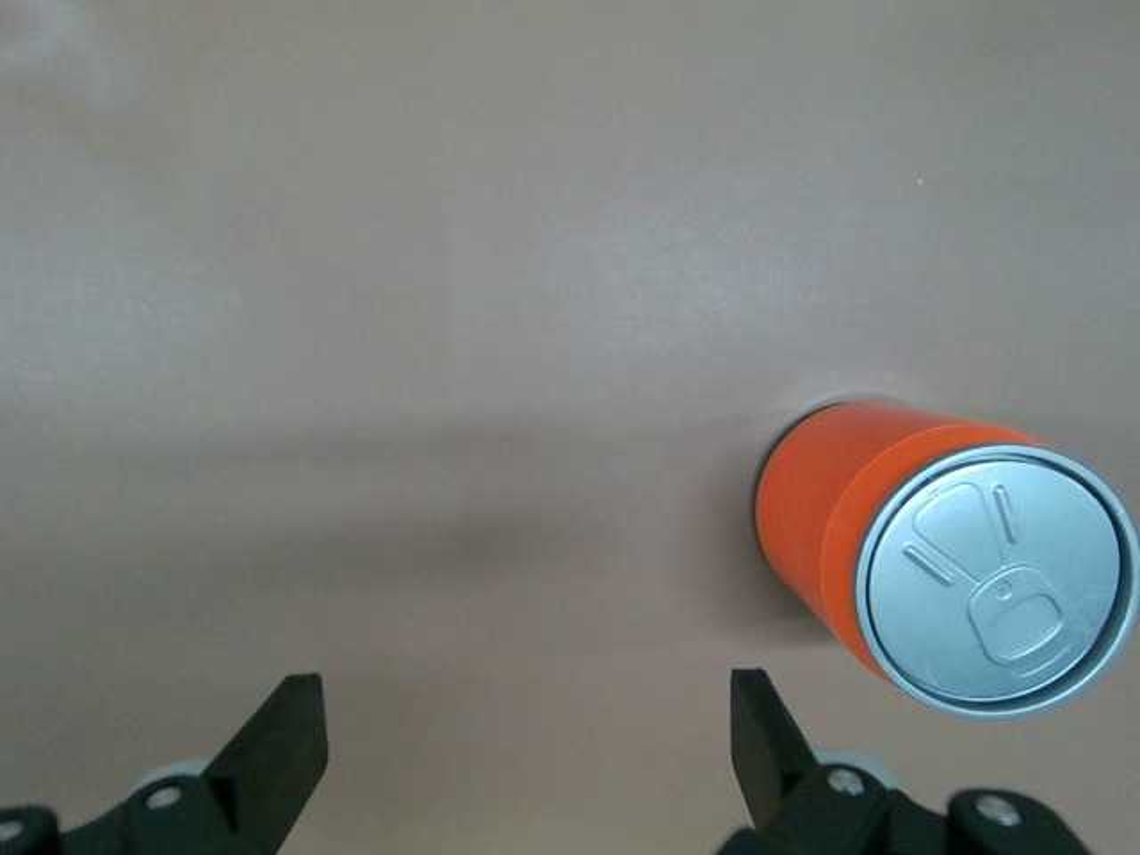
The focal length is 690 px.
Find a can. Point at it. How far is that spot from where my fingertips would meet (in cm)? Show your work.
Where the fingertips would meet: at (529, 681), depth ~ 16.4 cm
Can: at (959, 551), depth ~ 39.7 cm
Forward = object depth - fingertip depth = 39.7 - 16.4 = 23.3 cm
Right of the fingertips ~ 23.4 cm
Down from the fingertips ~ 1.1 cm
Distance = sqrt(forward**2 + right**2 + down**2) = sqrt(23.3**2 + 23.4**2 + 1.1**2) = 33.0 cm
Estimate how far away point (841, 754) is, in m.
0.64
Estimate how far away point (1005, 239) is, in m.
0.57
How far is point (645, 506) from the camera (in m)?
0.60
